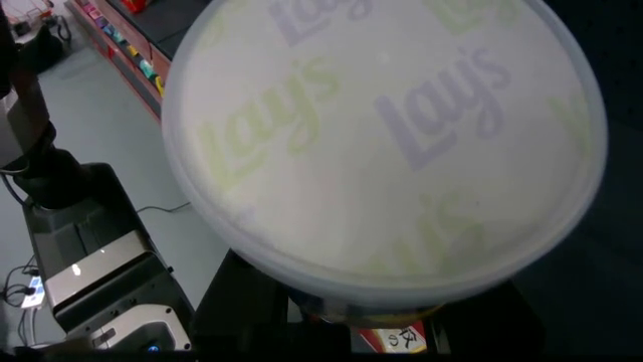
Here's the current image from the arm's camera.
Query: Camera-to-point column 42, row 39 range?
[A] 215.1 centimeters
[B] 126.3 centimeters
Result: [A]
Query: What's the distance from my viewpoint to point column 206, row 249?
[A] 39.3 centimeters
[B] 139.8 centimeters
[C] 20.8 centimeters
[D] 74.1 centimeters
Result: [B]
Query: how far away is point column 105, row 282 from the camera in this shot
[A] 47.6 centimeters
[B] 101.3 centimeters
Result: [A]
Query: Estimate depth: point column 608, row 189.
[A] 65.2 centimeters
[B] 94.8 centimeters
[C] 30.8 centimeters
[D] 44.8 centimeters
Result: [C]
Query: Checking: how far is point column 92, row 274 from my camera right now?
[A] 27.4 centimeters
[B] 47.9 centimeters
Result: [B]
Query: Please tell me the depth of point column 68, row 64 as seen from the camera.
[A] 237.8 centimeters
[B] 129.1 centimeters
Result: [A]
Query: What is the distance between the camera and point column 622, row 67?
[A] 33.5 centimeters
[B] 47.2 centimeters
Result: [A]
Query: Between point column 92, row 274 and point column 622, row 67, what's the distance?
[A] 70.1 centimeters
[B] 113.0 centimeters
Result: [A]
